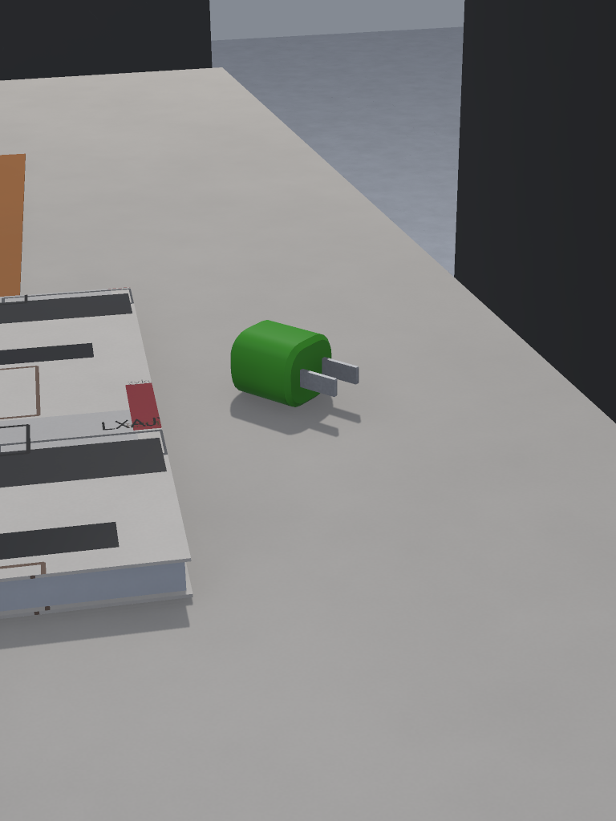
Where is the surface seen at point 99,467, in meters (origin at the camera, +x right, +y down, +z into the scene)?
(-0.061, 0.017, 0.396)

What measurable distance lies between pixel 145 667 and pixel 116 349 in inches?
6.89

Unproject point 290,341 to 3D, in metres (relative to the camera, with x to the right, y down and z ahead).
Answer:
(-0.006, -0.023, 0.457)

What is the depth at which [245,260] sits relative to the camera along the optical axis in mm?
608

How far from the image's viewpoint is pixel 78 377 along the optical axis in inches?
17.99

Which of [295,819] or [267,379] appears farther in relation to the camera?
[267,379]

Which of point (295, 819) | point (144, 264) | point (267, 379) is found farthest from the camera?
point (144, 264)

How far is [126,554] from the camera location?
1.152 ft

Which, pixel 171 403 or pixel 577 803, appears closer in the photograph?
pixel 577 803

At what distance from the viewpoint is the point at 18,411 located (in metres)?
0.43

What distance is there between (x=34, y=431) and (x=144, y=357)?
0.214ft

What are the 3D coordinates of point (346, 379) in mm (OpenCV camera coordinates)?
(13, -11, 462)

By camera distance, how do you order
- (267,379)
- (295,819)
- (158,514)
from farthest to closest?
(267,379), (158,514), (295,819)

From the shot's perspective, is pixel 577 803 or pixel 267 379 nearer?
pixel 577 803

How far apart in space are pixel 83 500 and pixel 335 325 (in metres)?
0.18

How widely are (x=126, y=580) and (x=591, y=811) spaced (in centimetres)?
13.4

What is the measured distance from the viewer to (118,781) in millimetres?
291

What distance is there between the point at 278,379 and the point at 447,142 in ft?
10.67

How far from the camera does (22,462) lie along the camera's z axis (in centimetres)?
40.0

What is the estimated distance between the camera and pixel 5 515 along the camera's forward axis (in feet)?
1.22

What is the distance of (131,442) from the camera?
41.1cm

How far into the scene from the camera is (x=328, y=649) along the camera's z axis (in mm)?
334

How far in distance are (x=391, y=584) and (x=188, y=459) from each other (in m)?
0.10
